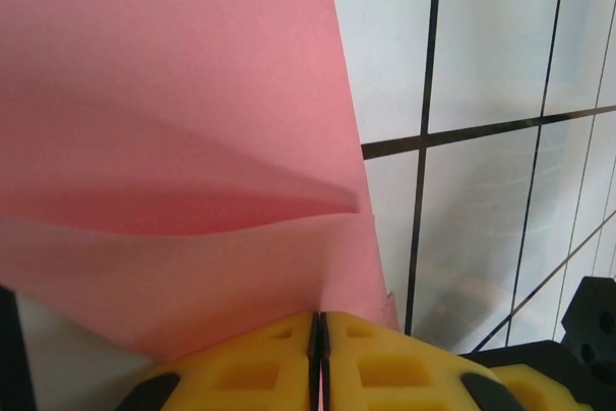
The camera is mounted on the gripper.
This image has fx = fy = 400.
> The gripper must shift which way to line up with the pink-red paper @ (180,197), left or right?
Left.
